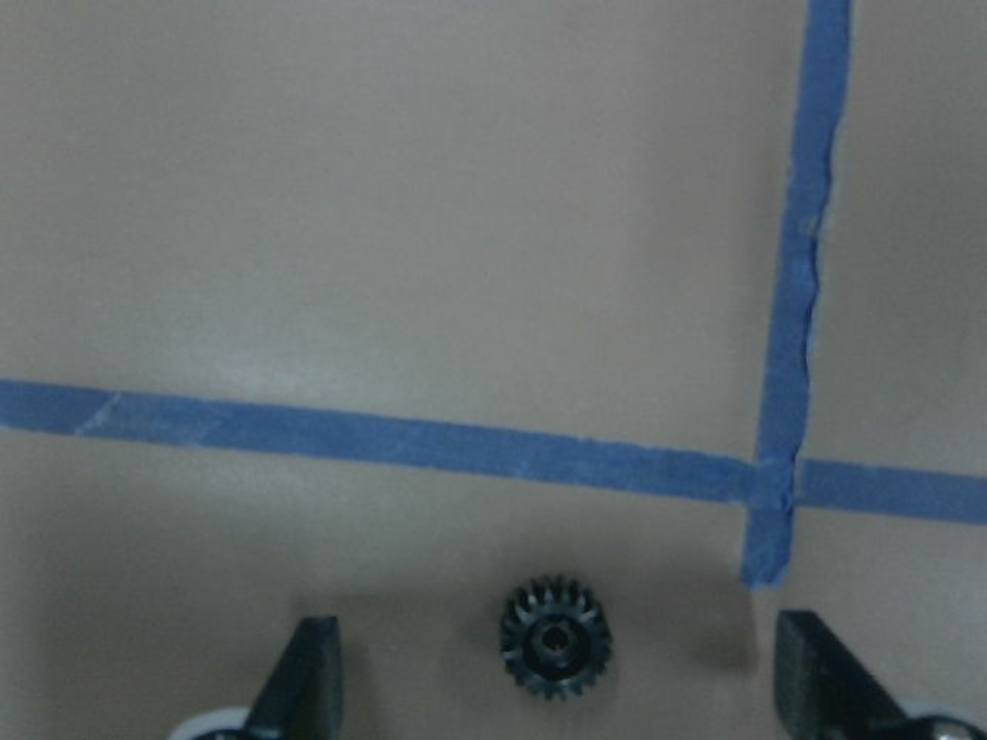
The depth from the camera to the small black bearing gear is 6 inches.
